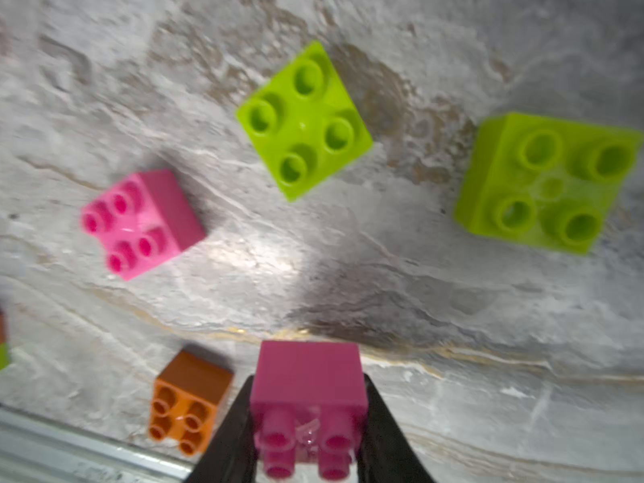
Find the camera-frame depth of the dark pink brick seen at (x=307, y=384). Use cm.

roughly 8.0 centimeters

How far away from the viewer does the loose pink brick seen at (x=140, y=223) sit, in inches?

roughly 3.8 inches

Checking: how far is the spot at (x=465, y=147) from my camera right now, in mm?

roughly 93 millimeters

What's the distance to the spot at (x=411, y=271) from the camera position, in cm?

roughly 10.8 centimeters

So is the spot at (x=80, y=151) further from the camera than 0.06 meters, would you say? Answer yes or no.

yes

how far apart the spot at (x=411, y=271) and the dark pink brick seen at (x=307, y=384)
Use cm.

roughly 5.6 centimeters

